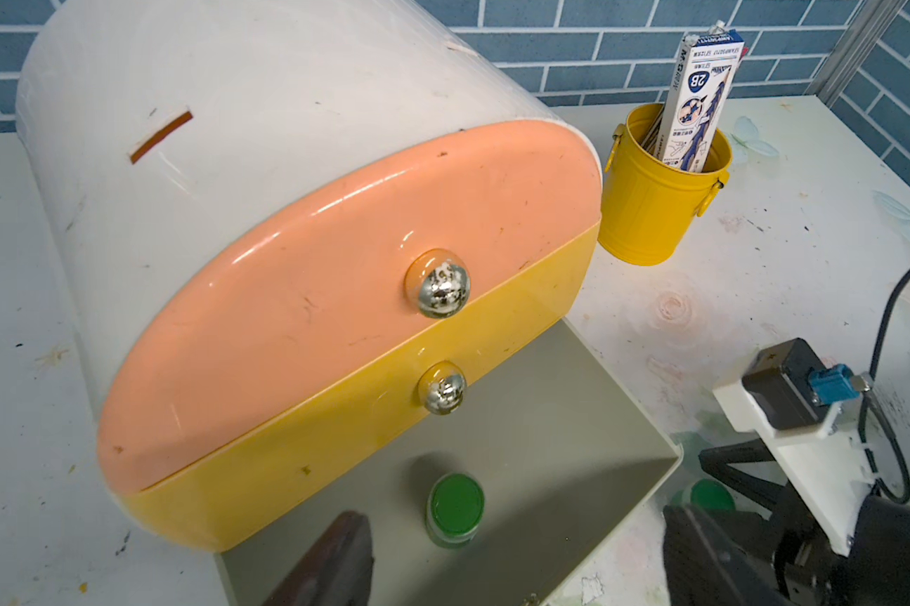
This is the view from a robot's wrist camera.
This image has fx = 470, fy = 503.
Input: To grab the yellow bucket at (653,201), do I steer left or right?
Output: I'd say right.
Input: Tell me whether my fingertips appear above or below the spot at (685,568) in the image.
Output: In the image, the fingertips are above the spot at (685,568).
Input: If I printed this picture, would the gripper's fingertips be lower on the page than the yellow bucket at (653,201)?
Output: Yes.
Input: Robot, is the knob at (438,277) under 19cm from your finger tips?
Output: Yes
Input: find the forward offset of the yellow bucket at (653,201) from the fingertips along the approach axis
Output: About 13.1in along the axis.
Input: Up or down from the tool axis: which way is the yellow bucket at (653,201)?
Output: Go down.
